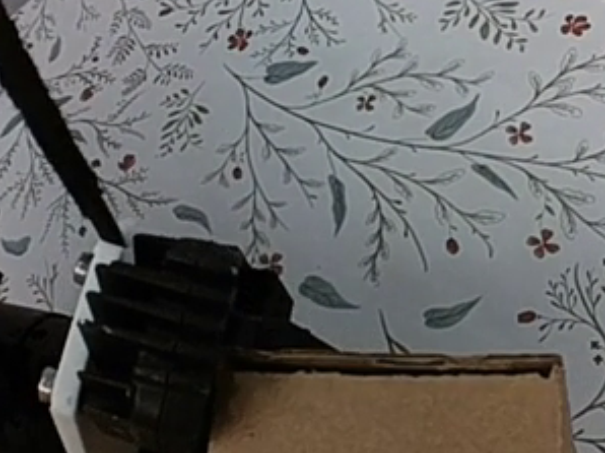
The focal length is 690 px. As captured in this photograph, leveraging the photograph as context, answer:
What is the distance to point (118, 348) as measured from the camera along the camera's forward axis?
0.382 ft

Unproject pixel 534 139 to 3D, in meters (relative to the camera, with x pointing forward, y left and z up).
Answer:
(0.325, -0.114, 0.043)

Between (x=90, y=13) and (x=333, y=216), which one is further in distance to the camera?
(x=90, y=13)

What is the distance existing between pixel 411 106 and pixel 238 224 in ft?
0.361

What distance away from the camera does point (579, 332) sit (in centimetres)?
27.5

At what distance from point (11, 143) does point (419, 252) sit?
1.023 ft

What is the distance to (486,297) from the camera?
29.7 centimetres

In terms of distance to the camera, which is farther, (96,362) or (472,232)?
(472,232)

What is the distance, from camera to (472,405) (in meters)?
0.104

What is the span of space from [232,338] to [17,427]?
0.402ft

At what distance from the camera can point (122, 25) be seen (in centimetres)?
48.7

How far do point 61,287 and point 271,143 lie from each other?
0.482 ft

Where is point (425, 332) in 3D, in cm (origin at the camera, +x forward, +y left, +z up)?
(30.0, -5.4, -4.7)

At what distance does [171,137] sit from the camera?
412 mm

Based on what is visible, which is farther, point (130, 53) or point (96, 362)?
point (130, 53)

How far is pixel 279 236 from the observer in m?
0.351

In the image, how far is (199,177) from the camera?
0.389 m

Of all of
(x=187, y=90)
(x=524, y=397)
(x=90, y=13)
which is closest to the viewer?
(x=524, y=397)

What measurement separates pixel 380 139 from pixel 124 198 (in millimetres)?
156

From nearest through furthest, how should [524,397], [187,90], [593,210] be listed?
1. [524,397]
2. [593,210]
3. [187,90]

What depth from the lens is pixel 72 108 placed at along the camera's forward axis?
0.461 m

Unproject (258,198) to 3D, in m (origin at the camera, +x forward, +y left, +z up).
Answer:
(0.367, 0.023, 0.015)

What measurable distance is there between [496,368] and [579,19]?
0.306 m
